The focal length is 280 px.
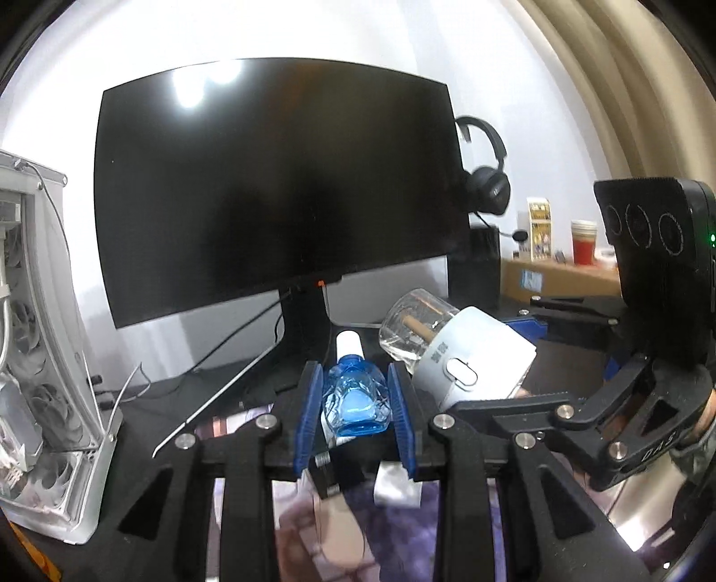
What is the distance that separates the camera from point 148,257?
0.270 metres

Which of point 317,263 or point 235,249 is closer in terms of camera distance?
point 235,249

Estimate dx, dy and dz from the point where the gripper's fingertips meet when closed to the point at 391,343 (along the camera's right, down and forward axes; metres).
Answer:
(0.019, -0.010, 0.014)

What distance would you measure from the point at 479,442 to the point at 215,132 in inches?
15.40

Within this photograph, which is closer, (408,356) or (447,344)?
(447,344)

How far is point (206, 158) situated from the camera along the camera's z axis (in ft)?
0.907

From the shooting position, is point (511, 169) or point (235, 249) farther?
point (511, 169)

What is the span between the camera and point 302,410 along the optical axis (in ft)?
0.276

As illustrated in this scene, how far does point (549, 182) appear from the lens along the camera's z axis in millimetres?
625

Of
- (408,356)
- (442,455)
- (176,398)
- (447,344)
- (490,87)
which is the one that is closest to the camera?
(442,455)

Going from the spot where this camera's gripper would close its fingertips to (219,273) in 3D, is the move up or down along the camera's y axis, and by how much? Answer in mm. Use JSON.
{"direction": "up", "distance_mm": 65}

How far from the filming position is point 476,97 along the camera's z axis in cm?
70.1

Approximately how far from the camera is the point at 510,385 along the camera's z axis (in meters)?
0.094

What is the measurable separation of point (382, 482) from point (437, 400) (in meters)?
0.151

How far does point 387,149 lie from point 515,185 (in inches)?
24.25

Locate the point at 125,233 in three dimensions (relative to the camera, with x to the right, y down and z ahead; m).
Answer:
(-0.291, -0.081, 0.248)

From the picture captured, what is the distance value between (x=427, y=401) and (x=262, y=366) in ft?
1.426

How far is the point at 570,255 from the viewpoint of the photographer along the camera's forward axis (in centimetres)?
57.3

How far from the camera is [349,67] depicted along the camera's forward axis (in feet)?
1.047

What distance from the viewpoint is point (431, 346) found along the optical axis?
0.118 metres

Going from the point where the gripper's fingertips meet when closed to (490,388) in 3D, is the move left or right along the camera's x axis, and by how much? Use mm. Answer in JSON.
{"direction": "right", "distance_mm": 55}

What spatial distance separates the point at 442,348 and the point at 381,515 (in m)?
0.189

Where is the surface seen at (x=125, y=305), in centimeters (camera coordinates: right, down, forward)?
(-29.9, 1.0, 26.3)

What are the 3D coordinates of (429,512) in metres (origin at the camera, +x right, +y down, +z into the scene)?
(0.066, 0.191, 0.183)

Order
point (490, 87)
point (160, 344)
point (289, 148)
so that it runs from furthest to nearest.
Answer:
point (490, 87) > point (160, 344) > point (289, 148)

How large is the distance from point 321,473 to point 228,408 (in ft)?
0.772

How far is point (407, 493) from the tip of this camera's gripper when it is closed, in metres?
0.150
